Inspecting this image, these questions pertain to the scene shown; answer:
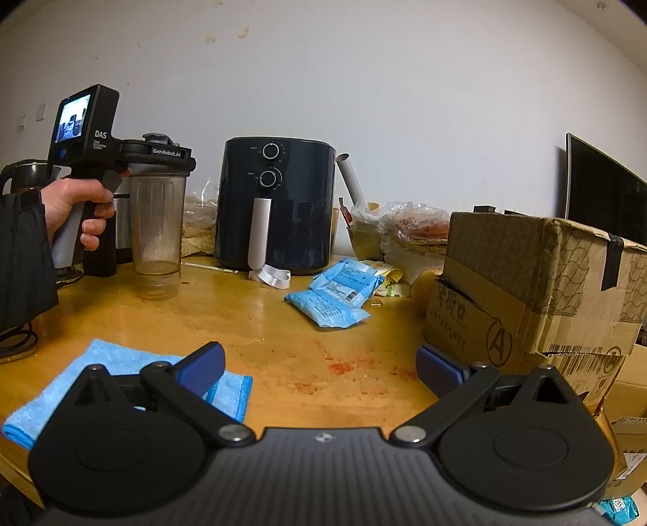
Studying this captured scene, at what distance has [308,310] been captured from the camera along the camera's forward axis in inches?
16.08

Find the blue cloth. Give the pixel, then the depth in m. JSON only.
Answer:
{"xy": [121, 360], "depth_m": 0.215}

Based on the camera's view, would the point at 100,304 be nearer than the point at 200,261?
Yes

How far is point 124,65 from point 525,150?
1809mm

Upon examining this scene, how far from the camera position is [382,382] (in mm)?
271

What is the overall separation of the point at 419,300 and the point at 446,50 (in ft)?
3.604

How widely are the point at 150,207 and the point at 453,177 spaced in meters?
1.028

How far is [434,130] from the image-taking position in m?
0.979

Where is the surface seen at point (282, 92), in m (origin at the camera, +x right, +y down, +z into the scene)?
(-0.144, -0.659, 0.952)

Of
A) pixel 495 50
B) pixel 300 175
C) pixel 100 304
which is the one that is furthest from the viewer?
pixel 495 50

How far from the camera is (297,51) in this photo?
0.910m

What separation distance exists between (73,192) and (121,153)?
68mm

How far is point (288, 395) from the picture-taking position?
0.239 metres

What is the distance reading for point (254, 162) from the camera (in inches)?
22.76

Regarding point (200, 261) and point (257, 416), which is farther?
point (200, 261)

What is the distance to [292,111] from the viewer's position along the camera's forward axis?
0.969 m

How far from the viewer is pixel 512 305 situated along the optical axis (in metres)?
0.190

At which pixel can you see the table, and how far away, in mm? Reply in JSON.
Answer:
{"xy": [283, 324], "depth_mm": 389}

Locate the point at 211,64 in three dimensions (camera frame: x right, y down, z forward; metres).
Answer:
(-0.435, -0.819, 0.915)

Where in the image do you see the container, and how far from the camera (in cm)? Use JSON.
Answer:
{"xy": [157, 227], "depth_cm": 36.2}
